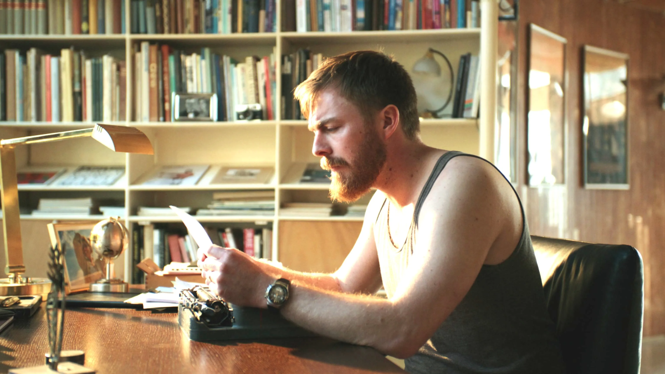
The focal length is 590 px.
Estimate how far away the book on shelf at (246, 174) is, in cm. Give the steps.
Edge pixels: (216, 175), (272, 175)
Actual size ≈ 30.3 cm
Apparent size = 272 − 216 = 56 px
Depth = focal length × actual size ÷ apparent size = 590 × 30.3 ÷ 56 = 319.2 cm
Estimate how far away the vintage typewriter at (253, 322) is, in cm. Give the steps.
Edge pixels: (183, 332), (310, 332)
Actual size ≈ 23.8 cm
Apparent size = 310 − 183 = 127 px
Depth = focal length × actual size ÷ apparent size = 590 × 23.8 ÷ 127 = 110.6 cm
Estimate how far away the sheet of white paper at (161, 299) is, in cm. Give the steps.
Edge pixels: (145, 296), (178, 298)
Actual size ≈ 7.9 cm
Apparent size = √((178 − 145)² + (298 − 296)²) = 33 px
Depth = focal length × actual size ÷ apparent size = 590 × 7.9 ÷ 33 = 141.2 cm
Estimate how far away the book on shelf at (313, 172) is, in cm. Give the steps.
Edge pixels: (299, 179), (330, 180)
Actual size ≈ 16.1 cm
Apparent size = √((330 − 299)² + (180 − 179)²) = 31 px
Depth = focal length × actual size ÷ apparent size = 590 × 16.1 ÷ 31 = 306.4 cm
